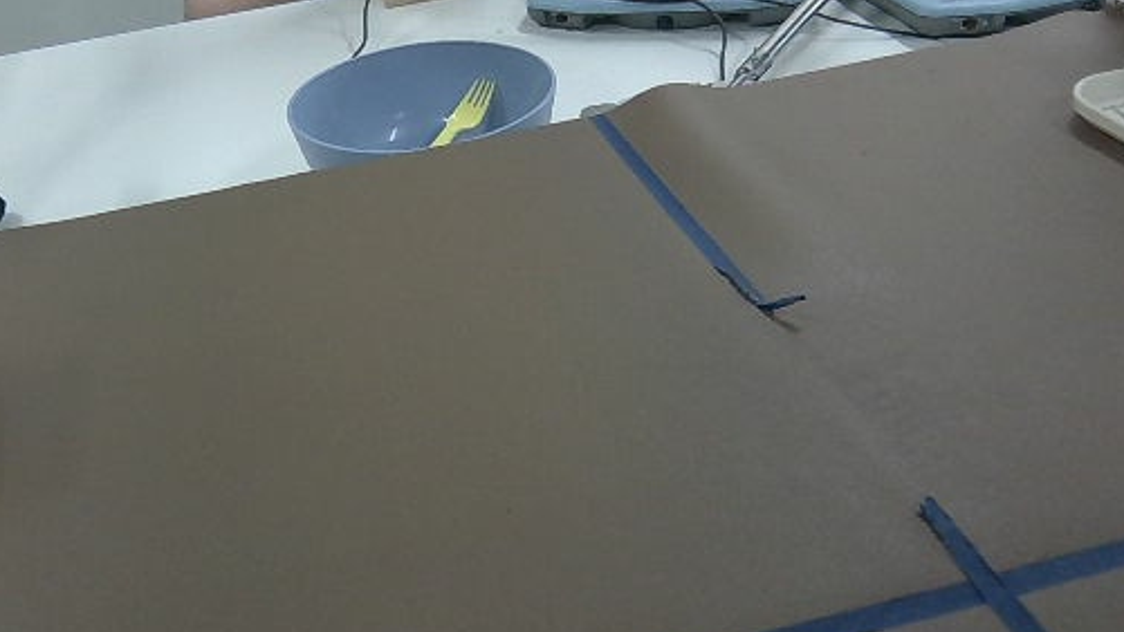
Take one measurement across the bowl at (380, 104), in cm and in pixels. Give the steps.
True size: about 19.6 cm
Opposite edges: (291, 122), (550, 70)
Size in the image = sqrt((550 - 291)^2 + (122 - 70)^2) = 264 px
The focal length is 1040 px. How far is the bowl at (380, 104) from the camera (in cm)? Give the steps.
Depth = focal length * true size / size in the image = 1040 * 19.6 / 264 = 77.2 cm
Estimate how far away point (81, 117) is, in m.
1.050
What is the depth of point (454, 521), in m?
0.398
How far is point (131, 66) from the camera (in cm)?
115.7
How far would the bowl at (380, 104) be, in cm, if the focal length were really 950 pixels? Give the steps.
Depth = focal length * true size / size in the image = 950 * 19.6 / 264 = 70.5 cm
